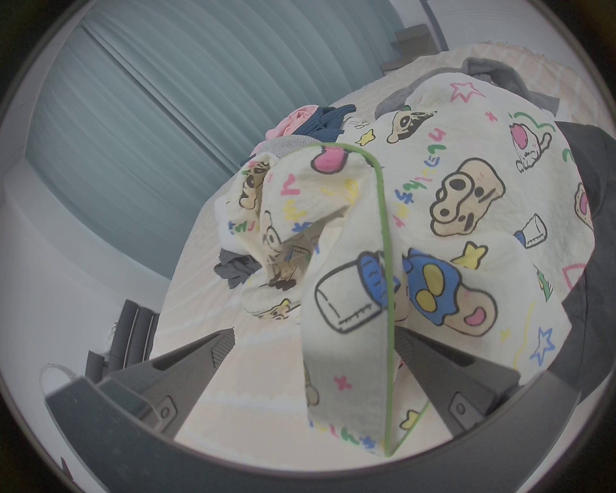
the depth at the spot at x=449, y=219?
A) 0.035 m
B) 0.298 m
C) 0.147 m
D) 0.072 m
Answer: D
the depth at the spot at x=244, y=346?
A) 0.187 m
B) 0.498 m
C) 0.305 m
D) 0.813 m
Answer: A
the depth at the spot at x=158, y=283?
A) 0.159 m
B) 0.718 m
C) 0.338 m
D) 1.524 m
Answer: D
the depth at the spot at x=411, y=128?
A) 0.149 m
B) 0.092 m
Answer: B
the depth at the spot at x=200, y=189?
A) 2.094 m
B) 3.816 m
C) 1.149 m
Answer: C
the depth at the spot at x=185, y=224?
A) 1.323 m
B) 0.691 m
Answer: A
